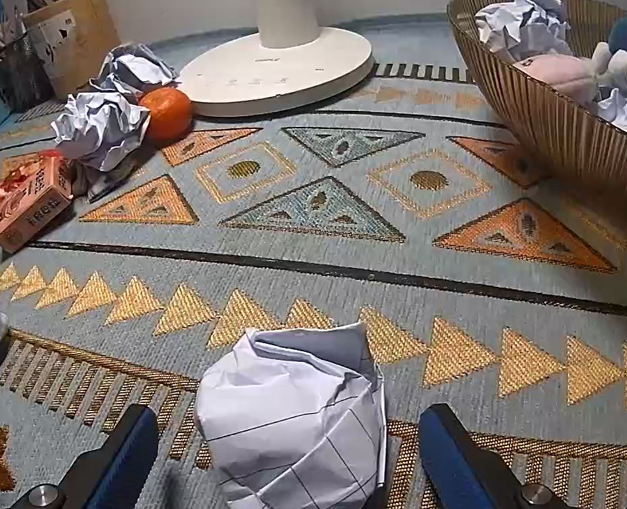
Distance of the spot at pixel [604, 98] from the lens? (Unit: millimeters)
~157 millimeters
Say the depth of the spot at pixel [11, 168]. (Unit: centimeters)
~31 centimeters
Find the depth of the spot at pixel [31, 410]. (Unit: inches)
~5 inches
